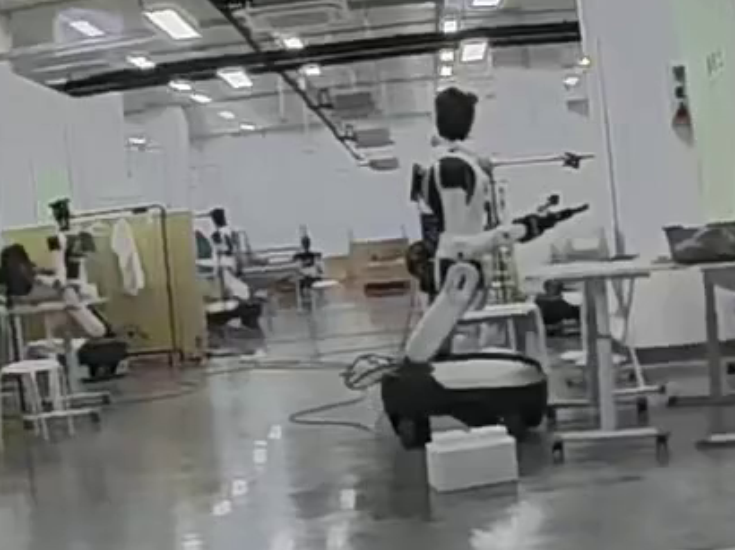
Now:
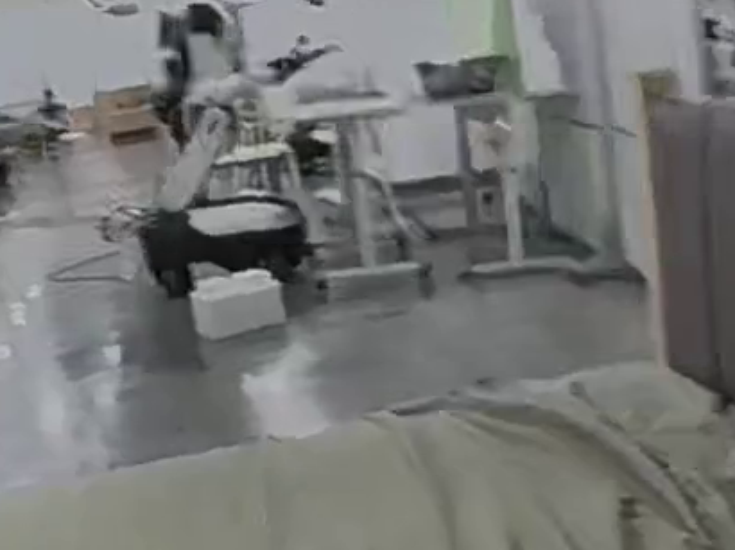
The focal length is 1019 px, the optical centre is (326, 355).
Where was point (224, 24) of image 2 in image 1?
[477, 179]
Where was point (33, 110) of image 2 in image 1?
[288, 255]
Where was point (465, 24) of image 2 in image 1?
[715, 188]
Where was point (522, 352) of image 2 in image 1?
out of view
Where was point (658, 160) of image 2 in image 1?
out of view
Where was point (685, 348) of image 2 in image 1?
out of view
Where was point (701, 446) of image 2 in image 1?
out of view
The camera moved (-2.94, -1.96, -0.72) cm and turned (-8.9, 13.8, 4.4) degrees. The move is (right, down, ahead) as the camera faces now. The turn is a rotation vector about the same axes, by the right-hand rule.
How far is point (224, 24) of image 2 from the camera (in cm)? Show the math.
Same point in image 1: (477, 179)
Lens distortion: too large to triangulate
Estimated depth ≈ 413.6 cm
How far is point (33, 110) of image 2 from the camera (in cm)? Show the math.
Same point in image 1: (288, 255)
Lens distortion: too large to triangulate
Estimated depth ≈ 709.5 cm
